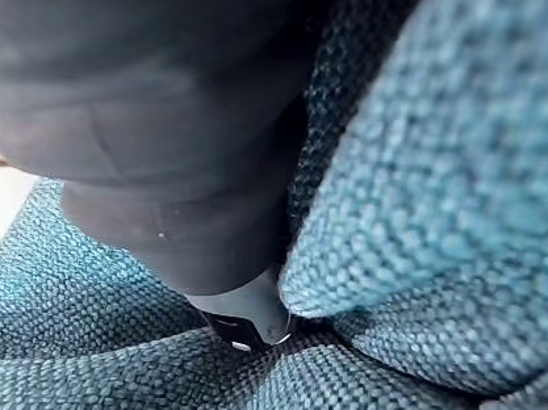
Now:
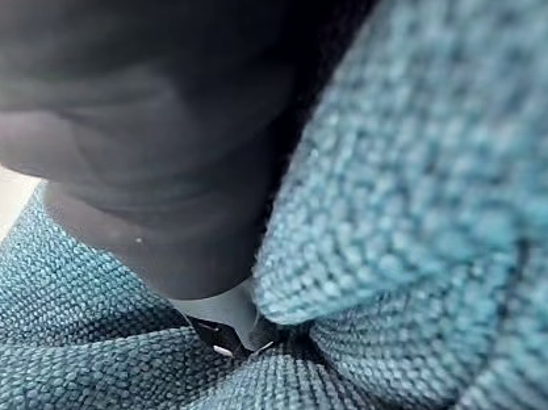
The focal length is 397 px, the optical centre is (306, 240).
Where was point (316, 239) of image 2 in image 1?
moved
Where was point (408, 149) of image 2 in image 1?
moved
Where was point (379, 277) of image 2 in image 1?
moved
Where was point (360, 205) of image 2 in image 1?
moved
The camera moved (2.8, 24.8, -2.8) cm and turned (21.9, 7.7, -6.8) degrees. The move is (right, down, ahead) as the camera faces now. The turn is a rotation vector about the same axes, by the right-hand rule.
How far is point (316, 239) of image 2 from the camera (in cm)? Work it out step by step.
Same point in image 1: it moved, so can't triangulate
Depth ≈ 4.4 cm
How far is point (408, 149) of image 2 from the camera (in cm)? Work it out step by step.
Same point in image 1: it moved, so can't triangulate
Depth ≈ 3.4 cm
